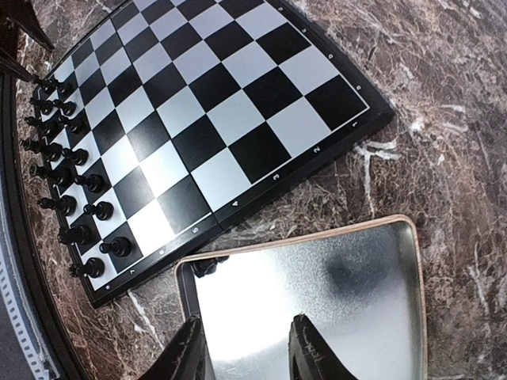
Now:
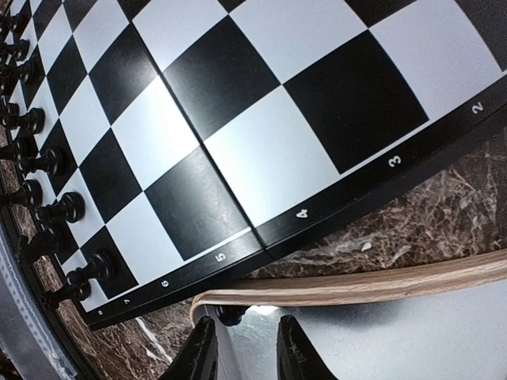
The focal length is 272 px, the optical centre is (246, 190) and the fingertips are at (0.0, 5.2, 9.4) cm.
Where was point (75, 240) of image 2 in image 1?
[99, 234]
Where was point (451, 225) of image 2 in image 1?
[318, 212]
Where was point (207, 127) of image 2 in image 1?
[193, 166]
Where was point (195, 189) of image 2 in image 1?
[185, 196]
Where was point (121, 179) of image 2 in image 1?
[142, 193]
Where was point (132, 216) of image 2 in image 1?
[146, 213]
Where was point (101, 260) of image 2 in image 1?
[121, 241]
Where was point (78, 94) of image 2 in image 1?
[117, 145]
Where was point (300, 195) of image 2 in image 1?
[234, 195]
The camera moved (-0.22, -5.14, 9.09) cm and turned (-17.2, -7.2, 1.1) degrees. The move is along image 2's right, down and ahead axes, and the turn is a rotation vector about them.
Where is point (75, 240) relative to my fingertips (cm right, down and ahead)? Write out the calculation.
Same point in image 1: (99, 234)
Lens distortion: large, but it mostly cancels out here
With the camera's turn undone = (99, 234) rotated by (17.2, 7.2, -1.1) degrees = (141, 154)
Disparity in y = 154 - 240 = -86 px
Pixels from centre = 154 - 190 = -36 px
Depth = (focal length * move down - pixels from centre * move ahead) / disparity = (272 * (-5.14) - (-36) * 9.09) / (-86) = (-1398.08 - (-327.24)) / (-86) = -1070.84 / (-86) = 12.5 cm
Right of the camera ~ -9.2 cm
Down from the camera ~ 2.6 cm
Offset = (right, down, depth) - fingertips = (-9.2, 2.6, 12.5) - (0.0, 5.2, 9.4) = (-9.2, -2.6, 3.1) cm
If I closed now, would that point be between the fingertips? no
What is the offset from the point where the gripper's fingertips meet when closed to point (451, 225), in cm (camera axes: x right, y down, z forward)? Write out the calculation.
Same point in image 1: (318, 212)
Lens distortion: large, but it mostly cancels out here
With the camera's turn undone = (318, 212) rotated by (17.2, 7.2, -1.1) degrees = (358, 127)
Disparity in y = 127 - 225 = -98 px
Pixels from centre = 127 - 190 = -63 px
Depth = (focal length * move down - pixels from centre * move ahead) / disparity = (272 * (-5.14) - (-63) * 9.09) / (-98) = (-1398.08 - (-572.67)) / (-98) = -825.41 / (-98) = 8.4 cm
Right of the camera ~ 8.0 cm
Down from the camera ~ 1.3 cm
Offset = (right, down, depth) - fingertips = (8.0, 1.3, 8.4) - (0.0, 5.2, 9.4) = (8.0, -3.9, -1.0) cm
If I closed now, would that point be between the fingertips? no
